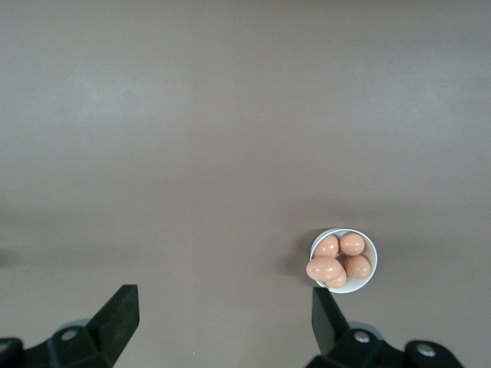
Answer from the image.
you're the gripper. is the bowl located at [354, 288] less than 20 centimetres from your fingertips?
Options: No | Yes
No
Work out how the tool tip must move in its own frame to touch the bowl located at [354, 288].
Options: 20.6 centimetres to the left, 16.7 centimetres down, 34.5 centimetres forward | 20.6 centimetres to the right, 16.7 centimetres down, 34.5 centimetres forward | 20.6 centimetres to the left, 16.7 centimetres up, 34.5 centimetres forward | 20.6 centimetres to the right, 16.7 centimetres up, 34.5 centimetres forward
20.6 centimetres to the right, 16.7 centimetres down, 34.5 centimetres forward
